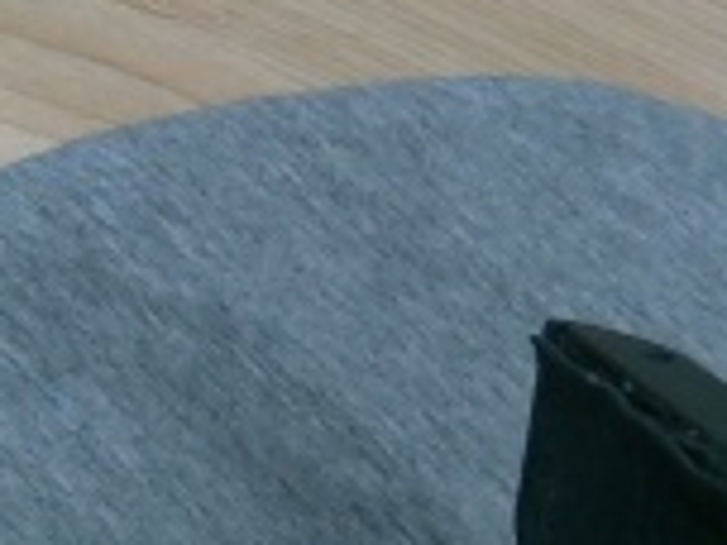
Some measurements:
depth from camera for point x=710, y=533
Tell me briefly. Depth: 7.8 cm.
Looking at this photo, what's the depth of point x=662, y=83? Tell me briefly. It's 18.8 cm away.
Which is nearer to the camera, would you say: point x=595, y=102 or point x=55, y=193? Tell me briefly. Point x=55, y=193, it seems.
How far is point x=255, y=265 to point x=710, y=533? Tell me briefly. approx 8.0 cm
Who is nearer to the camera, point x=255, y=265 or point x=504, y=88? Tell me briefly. That's point x=255, y=265.
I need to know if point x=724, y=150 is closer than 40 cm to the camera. Yes.
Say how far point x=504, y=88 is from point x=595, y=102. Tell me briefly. I get 1.4 cm.
